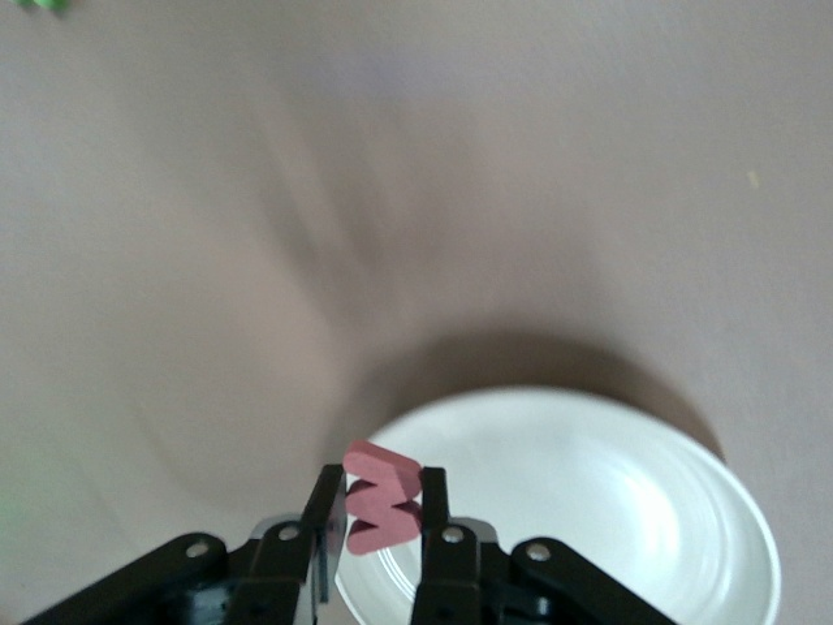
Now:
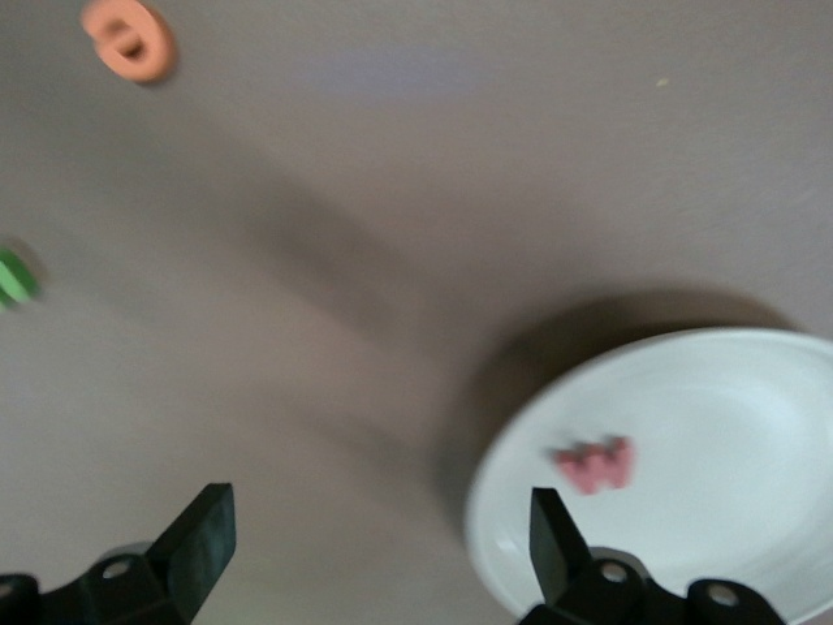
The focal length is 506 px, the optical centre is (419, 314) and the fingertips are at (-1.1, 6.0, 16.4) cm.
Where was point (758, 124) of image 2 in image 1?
[810, 267]
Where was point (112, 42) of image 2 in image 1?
out of view
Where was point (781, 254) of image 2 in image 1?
[754, 396]
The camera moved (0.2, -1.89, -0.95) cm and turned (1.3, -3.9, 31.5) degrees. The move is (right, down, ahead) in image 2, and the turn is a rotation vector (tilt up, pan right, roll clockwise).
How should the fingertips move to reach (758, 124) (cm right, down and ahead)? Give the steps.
In image 1: (810, 267)
Lens distortion: small
With the camera's turn undone = (810, 267) rotated by (-1.3, 3.9, -31.5) degrees = (779, 60)
Disparity in y = 60 - 124 = -64 px
Pixels from centre = 60 - 314 = -254 px
Depth = (focal length × move down - pixels from centre × move ahead) / disparity = (506 × (-1.89) - (-254) × (-0.95)) / (-64) = (-956.34 - 241.3) / (-64) = -1197.64 / (-64) = 18.7 cm
Right of the camera ≈ 12.7 cm
Down from the camera ≈ -7.2 cm
From the fingertips = (right, down, depth) - fingertips = (12.7, -7.2, 18.7) - (-1.1, 6.0, 16.4) = (13.8, -13.2, 2.3) cm
Between the fingers? no
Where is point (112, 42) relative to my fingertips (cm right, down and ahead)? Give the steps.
In image 1: out of view, so can't triangulate
Depth ≈ 17.5 cm
Right of the camera ≈ -10.8 cm
Down from the camera ≈ -9.6 cm
From the fingertips = (right, down, depth) - fingertips = (-10.8, -9.6, 17.5) - (-1.1, 6.0, 16.4) = (-9.7, -15.6, 1.1) cm
Between the fingers? no
